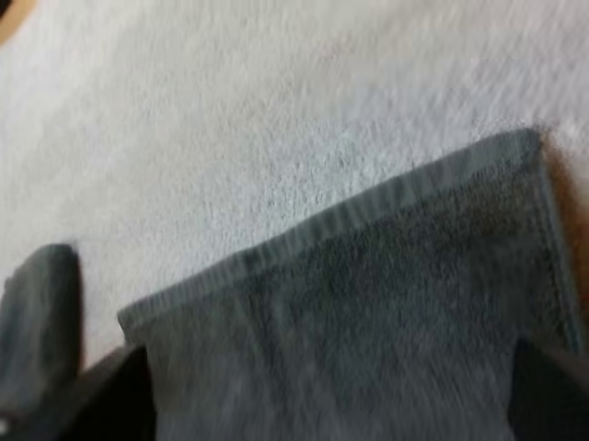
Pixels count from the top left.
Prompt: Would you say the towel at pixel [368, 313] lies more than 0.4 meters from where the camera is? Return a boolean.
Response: False

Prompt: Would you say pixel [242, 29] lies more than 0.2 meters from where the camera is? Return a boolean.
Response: True

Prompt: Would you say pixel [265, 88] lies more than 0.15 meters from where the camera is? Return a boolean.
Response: True

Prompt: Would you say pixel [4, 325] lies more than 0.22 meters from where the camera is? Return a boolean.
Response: True

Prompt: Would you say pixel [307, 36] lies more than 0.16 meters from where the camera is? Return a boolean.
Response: True

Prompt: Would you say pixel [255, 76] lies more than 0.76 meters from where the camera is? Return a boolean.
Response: False

